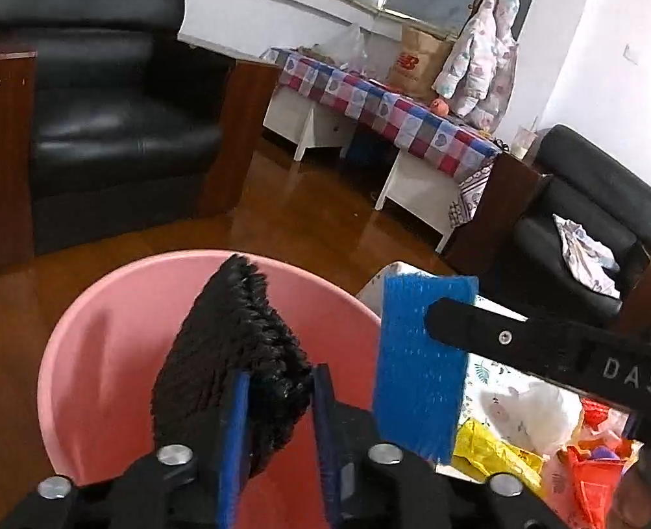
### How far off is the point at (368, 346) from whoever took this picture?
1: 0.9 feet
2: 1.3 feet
1

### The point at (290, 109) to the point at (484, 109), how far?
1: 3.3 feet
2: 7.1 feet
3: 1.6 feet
1

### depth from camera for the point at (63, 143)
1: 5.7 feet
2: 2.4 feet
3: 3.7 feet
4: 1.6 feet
2

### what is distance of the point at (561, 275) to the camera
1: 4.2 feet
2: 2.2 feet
1

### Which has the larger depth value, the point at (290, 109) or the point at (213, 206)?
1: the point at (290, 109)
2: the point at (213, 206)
1

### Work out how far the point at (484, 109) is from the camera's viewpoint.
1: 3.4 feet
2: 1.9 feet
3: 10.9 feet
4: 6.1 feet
4

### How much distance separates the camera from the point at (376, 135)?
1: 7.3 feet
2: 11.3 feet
1

